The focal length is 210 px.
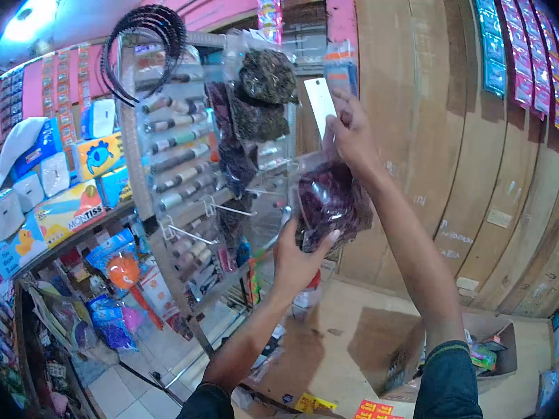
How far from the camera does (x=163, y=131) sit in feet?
1.09

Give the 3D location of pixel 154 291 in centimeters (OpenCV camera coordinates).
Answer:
(-53.8, 35.1, 75.8)

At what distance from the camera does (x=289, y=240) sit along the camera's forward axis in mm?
333

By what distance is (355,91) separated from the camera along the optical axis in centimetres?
47.7

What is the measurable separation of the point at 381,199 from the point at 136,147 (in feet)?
1.27

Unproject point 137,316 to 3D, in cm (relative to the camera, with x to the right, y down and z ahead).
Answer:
(-53.4, 40.3, 59.7)

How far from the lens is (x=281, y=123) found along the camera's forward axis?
17.51 inches

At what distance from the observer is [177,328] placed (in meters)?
0.88

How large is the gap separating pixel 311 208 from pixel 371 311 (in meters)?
0.71

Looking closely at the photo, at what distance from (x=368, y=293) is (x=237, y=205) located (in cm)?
80.4

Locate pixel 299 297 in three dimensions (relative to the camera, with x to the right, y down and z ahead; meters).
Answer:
(0.066, 0.291, 0.666)

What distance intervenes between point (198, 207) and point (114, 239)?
31.2 cm

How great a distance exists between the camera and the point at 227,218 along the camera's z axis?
564mm

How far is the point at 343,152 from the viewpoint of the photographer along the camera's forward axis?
278mm

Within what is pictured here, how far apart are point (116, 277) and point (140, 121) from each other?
1.598 ft

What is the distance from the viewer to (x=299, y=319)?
73.6cm

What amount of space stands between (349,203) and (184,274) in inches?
16.59

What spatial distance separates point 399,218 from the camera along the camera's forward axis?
25.3 cm
